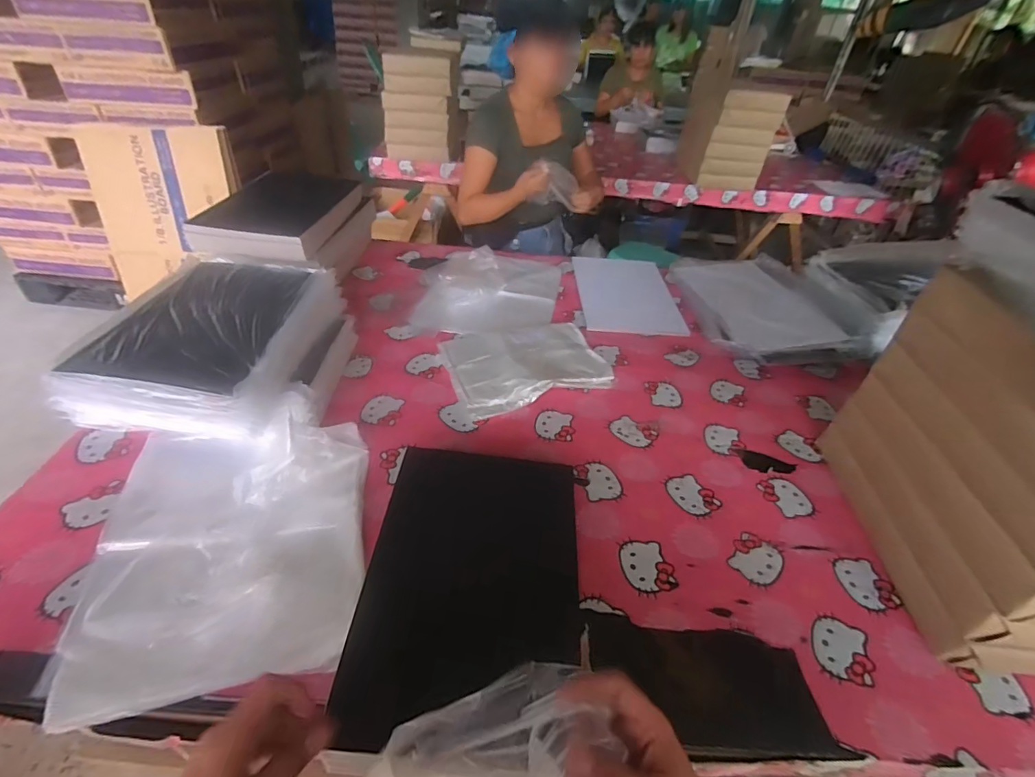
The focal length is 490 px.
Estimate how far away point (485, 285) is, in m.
1.211
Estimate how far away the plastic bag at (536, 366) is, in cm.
101.3
